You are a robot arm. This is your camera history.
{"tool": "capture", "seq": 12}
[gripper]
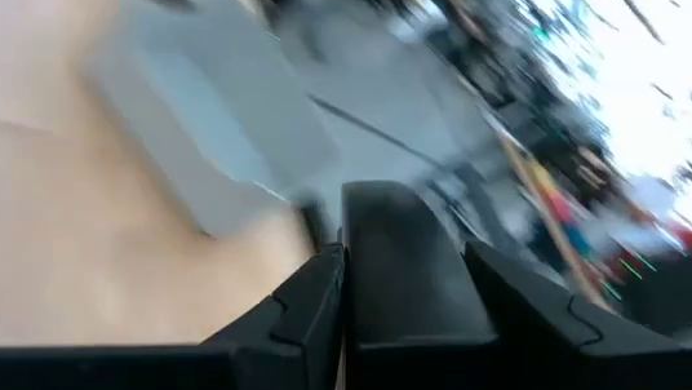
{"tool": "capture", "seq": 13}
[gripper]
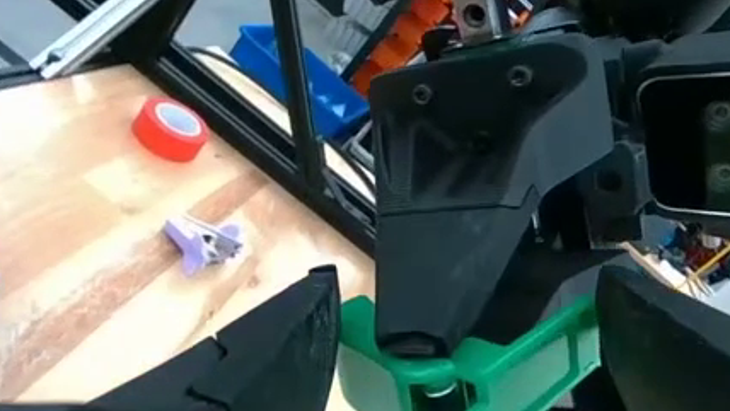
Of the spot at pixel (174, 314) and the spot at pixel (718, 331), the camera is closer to the spot at pixel (718, 331).
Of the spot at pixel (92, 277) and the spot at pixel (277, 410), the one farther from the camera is the spot at pixel (92, 277).
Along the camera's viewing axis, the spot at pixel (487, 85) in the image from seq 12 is 3.12 m out.
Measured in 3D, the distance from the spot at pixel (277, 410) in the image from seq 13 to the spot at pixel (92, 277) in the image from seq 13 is 0.31 m.
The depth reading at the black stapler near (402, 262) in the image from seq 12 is 0.09 m.
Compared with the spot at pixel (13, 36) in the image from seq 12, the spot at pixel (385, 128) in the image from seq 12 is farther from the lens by 2.70 m.
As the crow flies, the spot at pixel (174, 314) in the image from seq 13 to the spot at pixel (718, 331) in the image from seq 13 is 0.34 m.
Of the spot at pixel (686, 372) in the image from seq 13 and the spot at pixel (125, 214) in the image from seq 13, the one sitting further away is the spot at pixel (125, 214) in the image from seq 13.
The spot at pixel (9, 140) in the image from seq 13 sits 0.38 m from the camera.
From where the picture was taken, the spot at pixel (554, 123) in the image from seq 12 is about 2.91 m away.
